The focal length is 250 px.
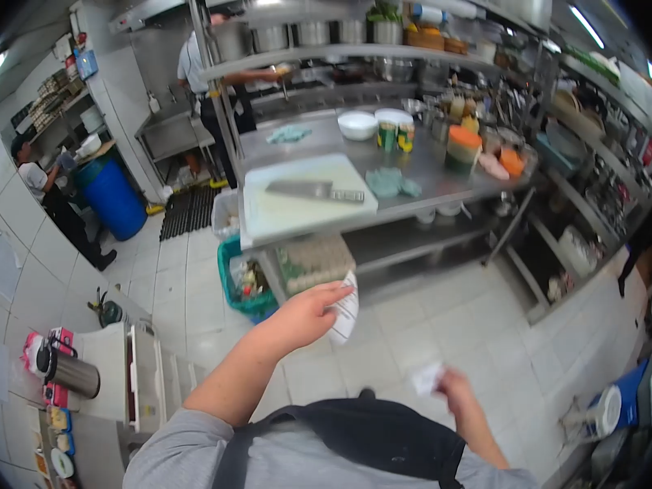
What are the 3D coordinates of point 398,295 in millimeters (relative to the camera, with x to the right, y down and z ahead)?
(423, 291, 1394)

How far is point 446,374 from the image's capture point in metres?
0.449

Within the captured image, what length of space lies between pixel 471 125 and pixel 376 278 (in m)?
0.967

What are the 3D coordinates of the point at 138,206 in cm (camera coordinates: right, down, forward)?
(-170.9, -36.3, 179.9)

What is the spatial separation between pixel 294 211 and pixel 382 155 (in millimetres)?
525

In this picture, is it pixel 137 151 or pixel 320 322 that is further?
pixel 137 151

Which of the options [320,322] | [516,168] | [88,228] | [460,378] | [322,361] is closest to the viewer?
[320,322]

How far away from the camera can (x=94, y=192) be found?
53.82 inches

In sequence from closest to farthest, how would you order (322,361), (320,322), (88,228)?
1. (320,322)
2. (322,361)
3. (88,228)

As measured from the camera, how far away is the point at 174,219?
6.440 ft

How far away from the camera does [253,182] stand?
824 millimetres

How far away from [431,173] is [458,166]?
6.35 inches

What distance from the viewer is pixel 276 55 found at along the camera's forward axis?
3.128 ft

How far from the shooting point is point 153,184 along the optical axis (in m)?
1.806

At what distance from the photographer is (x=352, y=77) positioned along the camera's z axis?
173.6cm

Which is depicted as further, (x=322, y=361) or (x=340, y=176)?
(x=322, y=361)

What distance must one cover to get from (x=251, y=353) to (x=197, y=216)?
1.978 meters

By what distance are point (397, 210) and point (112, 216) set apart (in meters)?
2.319

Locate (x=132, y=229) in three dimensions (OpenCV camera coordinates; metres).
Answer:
(-1.807, -0.157, 1.829)

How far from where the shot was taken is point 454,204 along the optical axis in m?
1.170

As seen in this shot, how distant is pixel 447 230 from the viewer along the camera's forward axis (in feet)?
4.148

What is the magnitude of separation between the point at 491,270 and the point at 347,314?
1.511 meters

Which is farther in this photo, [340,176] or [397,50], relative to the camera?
[397,50]
